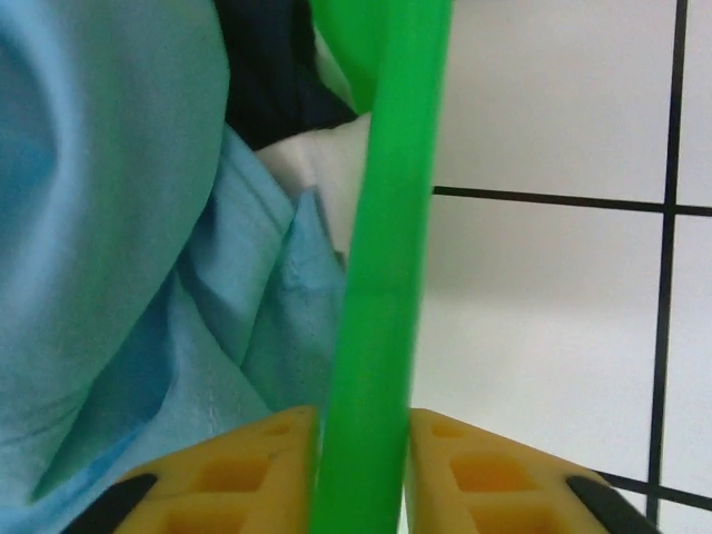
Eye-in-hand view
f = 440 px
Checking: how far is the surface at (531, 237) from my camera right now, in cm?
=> I'd estimate 17.4 cm.
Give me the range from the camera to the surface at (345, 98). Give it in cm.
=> Roughly 15.6 cm from the viewpoint.
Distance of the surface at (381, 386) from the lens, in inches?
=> 3.2 in or so.
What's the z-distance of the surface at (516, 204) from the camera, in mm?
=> About 178 mm from the camera.
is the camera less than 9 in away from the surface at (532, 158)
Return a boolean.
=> True
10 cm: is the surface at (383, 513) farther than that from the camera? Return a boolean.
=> False
